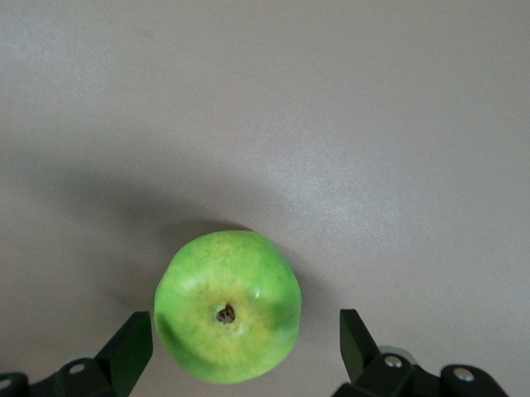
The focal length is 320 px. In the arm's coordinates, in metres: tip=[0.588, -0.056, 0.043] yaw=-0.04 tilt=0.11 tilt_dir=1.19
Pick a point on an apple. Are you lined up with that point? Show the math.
Apple: pixel (228, 308)
Going straight down, the gripper lands at: (245, 316)
Error right in the picture ≈ -0.006 m
Error up in the picture ≈ 0.012 m
Picture right, in the arm's axes = (cos(yaw), sin(yaw)) = (cos(-0.04), sin(-0.04)) = (0.999, -0.040)
Picture up, in the arm's axes = (-sin(yaw), cos(yaw)) = (0.040, 0.999)
Move = error right · picture right + error up · picture up = -0.006 · (0.999, -0.040) + 0.012 · (0.040, 0.999) = (-0.006, 0.012) m
New position = tip + move = (0.588, -0.056) + (-0.006, 0.012) = (0.582, -0.044) m
Distance to move = √((-0.006)² + 0.012²) = 0.013 m
Lined up (within 0.02 m)? 0.013 < 0.02, so yes
